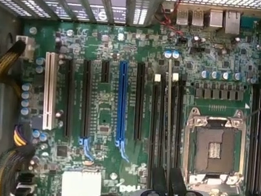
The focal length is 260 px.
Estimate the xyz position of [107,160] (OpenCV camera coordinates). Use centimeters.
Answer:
(-2.7, 7.4, 31.4)

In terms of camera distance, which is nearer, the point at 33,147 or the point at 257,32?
the point at 33,147

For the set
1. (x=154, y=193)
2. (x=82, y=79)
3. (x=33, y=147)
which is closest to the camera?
(x=154, y=193)

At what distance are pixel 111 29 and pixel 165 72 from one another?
8.1 centimetres

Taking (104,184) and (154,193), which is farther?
(104,184)

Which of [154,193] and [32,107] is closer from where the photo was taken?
[154,193]

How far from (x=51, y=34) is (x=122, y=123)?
0.131 meters

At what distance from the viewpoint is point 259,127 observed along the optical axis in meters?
0.313

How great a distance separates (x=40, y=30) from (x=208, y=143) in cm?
23.8

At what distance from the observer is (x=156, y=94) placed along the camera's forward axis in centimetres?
30.8

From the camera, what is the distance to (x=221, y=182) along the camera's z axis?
1.033 feet

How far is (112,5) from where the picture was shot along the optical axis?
24.0 centimetres

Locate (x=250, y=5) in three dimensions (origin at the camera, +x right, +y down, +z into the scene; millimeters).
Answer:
(123, -95, 260)

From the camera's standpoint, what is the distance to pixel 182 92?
307 mm

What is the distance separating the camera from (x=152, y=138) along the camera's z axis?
31.0 cm

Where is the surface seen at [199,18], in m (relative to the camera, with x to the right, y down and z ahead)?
(0.078, -0.090, 0.292)

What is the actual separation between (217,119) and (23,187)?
0.240 metres

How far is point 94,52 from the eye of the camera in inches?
12.18

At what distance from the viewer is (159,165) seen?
0.313 meters

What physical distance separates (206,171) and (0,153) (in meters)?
0.234

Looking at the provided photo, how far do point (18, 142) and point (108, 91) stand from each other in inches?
4.32

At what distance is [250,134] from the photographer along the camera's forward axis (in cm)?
31.6

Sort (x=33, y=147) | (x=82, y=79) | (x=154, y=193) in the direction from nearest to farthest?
(x=154, y=193) < (x=33, y=147) < (x=82, y=79)
